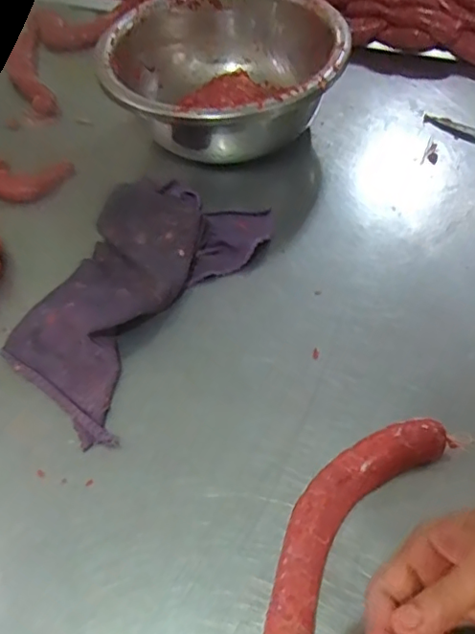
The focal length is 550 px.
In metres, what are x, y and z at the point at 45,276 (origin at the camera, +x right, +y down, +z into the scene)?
(-0.206, -0.043, 0.609)

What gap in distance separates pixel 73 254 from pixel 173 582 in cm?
36.8

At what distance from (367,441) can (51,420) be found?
277 millimetres

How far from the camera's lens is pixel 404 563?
32.2 cm

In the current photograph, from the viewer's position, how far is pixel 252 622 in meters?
0.385

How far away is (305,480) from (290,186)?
0.375 metres

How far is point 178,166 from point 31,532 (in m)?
0.439

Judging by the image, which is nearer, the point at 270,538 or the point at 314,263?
the point at 270,538

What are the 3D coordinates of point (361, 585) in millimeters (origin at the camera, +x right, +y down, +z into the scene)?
(90, 195, 391)

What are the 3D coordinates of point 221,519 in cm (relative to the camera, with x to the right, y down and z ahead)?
(-1.2, 15.9, 42.9)

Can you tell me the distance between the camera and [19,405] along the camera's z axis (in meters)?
0.510

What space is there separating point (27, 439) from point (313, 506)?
25.6 centimetres

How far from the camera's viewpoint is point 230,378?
1.634ft

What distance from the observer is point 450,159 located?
2.189 feet

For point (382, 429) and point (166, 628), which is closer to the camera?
point (166, 628)

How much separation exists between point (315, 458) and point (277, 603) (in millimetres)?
118

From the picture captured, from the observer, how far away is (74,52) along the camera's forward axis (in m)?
0.857

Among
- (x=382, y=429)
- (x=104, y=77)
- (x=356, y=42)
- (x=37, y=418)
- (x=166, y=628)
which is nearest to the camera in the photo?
(x=166, y=628)

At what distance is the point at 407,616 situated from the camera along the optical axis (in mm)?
278

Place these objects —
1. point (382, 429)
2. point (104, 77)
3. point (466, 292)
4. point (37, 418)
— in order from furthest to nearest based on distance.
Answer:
1. point (104, 77)
2. point (466, 292)
3. point (37, 418)
4. point (382, 429)

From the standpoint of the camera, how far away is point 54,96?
791 millimetres

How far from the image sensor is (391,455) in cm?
42.5

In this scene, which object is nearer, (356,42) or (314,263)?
(314,263)
